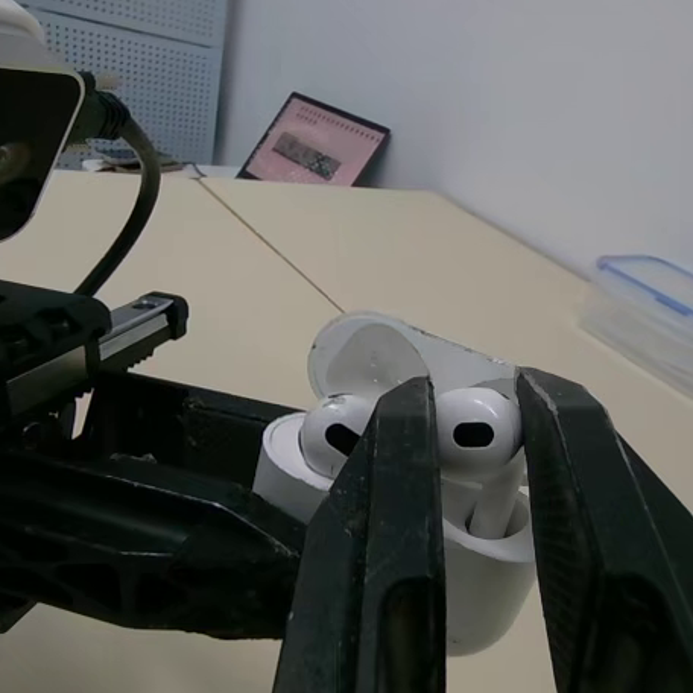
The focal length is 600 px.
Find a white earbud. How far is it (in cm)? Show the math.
Position in the image: (480, 430)
Edge pixels: (479, 388), (479, 537)
Size in pixels = 537 - 388 = 149 px
Physical size ≈ 2.5 cm
Distance from the camera = focal length × physical size / size in pixels = 600 × 2.5 / 149 = 10.1 cm
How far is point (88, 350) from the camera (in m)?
0.129
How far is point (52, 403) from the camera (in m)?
0.120
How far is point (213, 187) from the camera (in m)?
0.683
